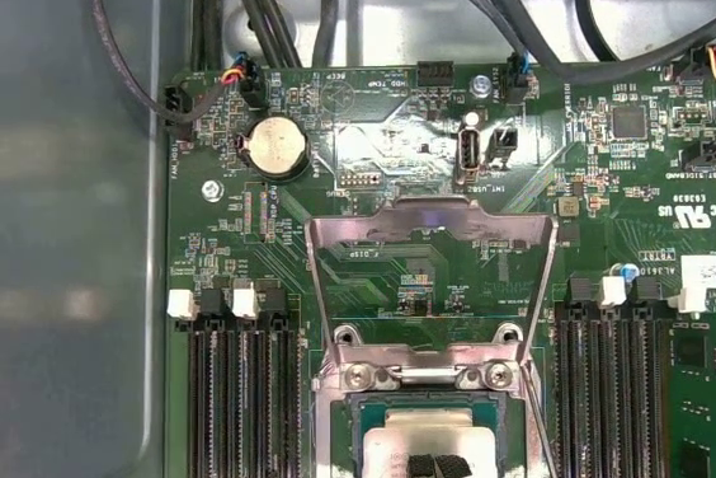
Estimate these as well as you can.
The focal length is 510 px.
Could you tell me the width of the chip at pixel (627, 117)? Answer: Roughly 1.1 centimeters.
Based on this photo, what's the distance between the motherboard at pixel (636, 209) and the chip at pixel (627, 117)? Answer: Roughly 3.2 centimeters in a straight line.
